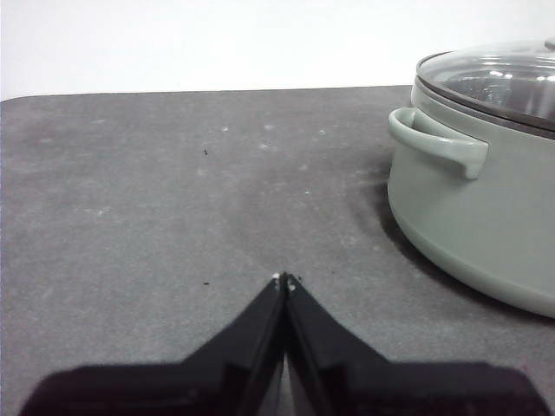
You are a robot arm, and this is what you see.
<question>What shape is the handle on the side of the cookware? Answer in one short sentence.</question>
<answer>It is a curved loop that sticks out from the side.</answer>
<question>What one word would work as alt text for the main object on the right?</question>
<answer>Pot</answer>
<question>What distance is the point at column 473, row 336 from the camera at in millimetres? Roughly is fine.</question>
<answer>267</answer>
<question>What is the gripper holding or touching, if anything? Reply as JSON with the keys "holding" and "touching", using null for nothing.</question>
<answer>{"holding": null, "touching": null}</answer>
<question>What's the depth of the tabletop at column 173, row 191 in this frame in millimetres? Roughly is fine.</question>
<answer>423</answer>
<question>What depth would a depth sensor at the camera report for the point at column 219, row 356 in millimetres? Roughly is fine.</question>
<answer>80</answer>
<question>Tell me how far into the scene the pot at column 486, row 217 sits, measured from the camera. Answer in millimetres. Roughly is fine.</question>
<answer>252</answer>
